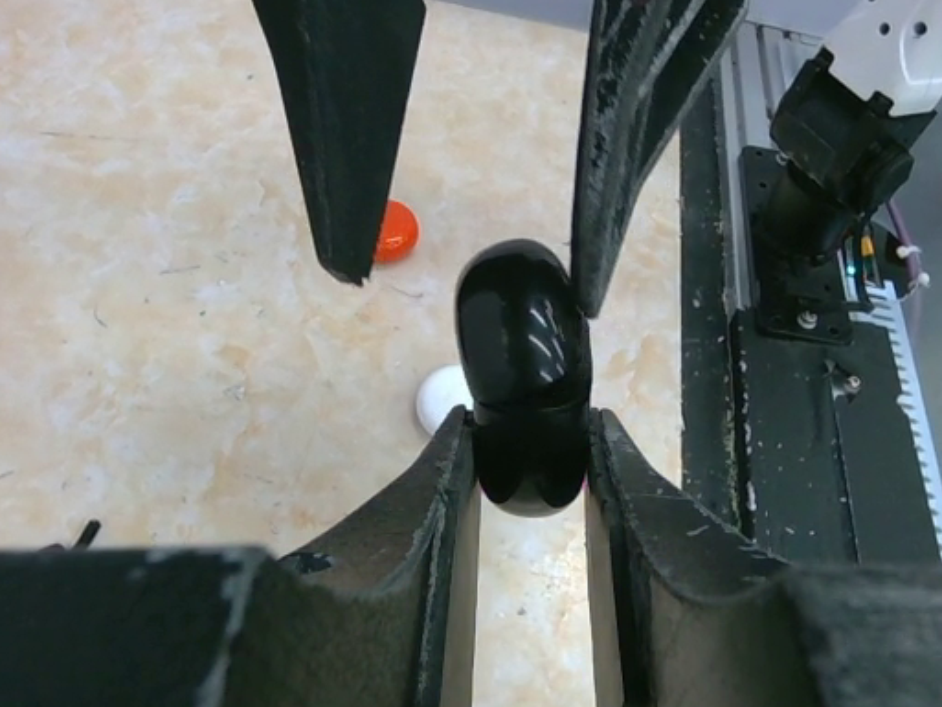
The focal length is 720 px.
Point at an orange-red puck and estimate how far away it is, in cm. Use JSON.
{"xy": [399, 228], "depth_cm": 48.2}
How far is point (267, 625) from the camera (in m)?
0.038
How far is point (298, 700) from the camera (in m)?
0.044
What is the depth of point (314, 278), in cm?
46.9
